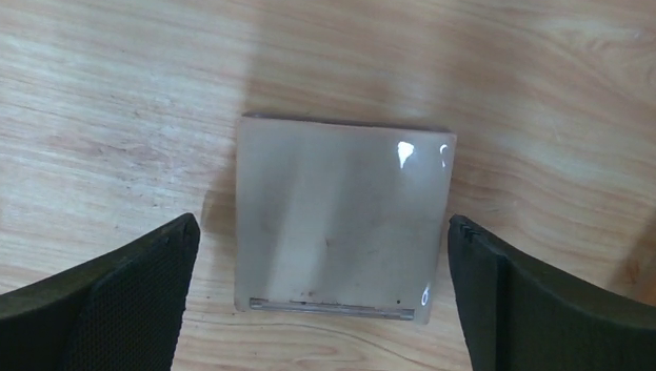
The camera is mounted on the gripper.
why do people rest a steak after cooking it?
so it keeps its juices
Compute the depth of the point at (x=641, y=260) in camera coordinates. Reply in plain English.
The point at (x=641, y=260) has a depth from the camera of 0.16 meters.
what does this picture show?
a shiny beige square-ish item on a wood-grain surface between two dark gripper fingers.
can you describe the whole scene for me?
a glossy, beige, roughly square object lies flat on a light wood-grain surface, with a thin darker strip along its bottom edge. two dark gripper fingers reach in from the lower left and lower right, one on each side of it. there's also a bit of something brownish at the right edge of the view.
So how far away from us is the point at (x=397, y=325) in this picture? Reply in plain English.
Relative to the camera, the point at (x=397, y=325) sits at a depth of 0.17 meters.
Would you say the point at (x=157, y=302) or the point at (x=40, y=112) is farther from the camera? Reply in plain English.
Depth comparison of the point at (x=157, y=302) and the point at (x=40, y=112): the farther is the point at (x=40, y=112).
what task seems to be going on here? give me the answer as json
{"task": "gripper positioned around a flat beige object, possibly to pick it up or having just put it down"}
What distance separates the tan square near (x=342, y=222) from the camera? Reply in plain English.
Relative to the camera, the tan square near (x=342, y=222) sits at a depth of 0.15 meters.
